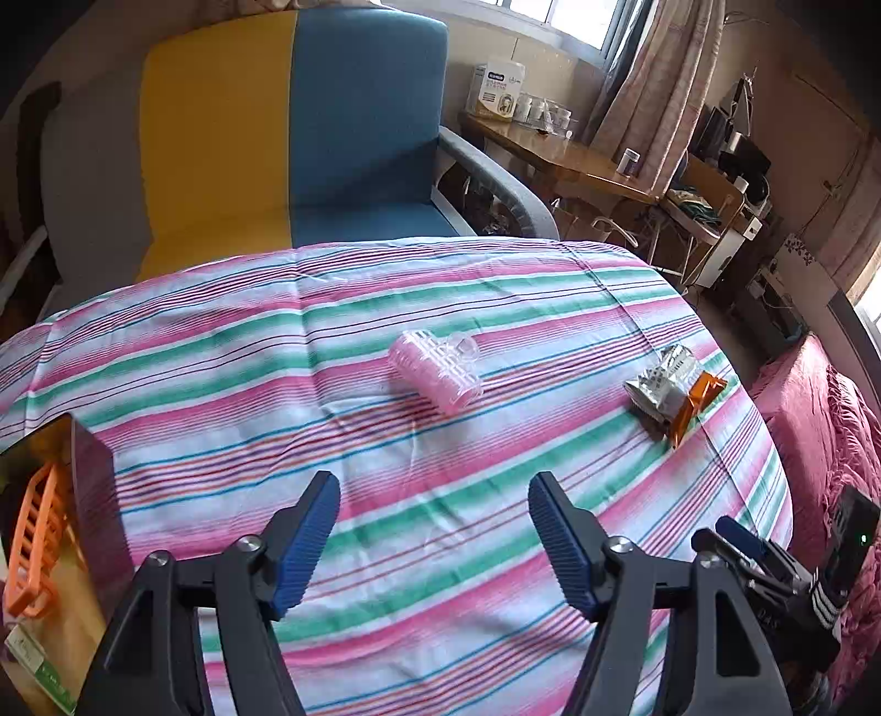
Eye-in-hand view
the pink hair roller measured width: 0.069 m.
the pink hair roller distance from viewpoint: 0.227 m.
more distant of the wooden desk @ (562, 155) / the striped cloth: The wooden desk.
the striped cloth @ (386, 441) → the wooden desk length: 0.919 m.
